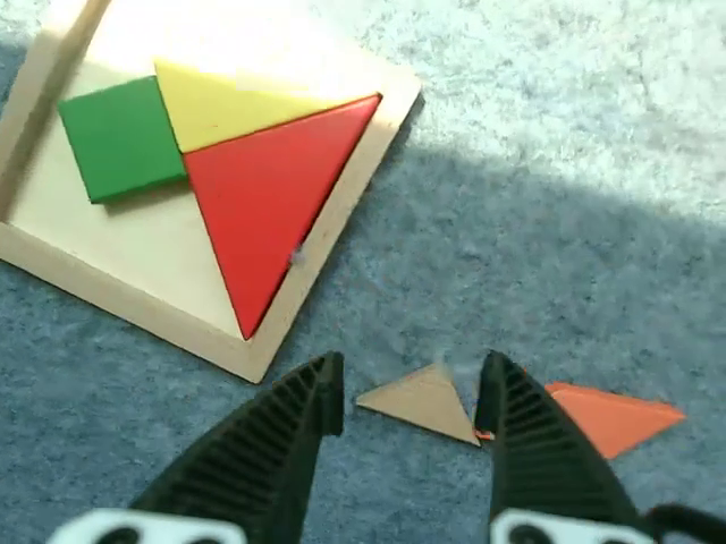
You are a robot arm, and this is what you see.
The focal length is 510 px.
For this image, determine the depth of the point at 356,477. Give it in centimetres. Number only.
19.7

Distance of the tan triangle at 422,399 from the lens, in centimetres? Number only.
18.9

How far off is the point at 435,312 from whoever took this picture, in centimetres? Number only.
18.8

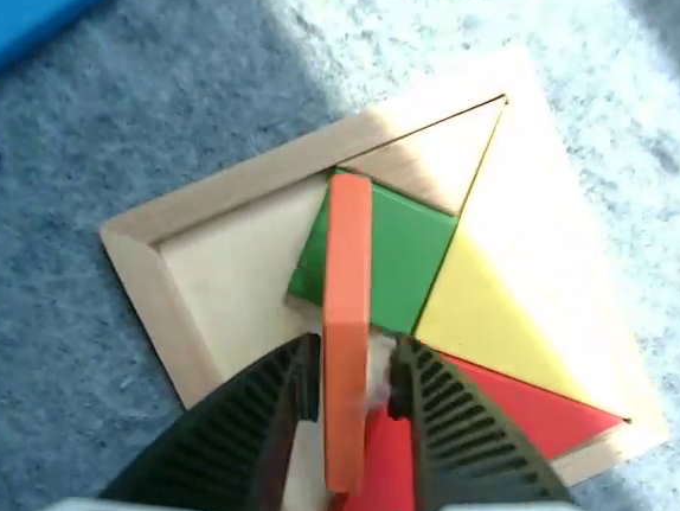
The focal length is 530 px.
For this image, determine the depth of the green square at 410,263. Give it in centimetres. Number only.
14.2

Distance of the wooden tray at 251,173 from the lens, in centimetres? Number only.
13.9

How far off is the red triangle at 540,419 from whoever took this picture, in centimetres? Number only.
14.8

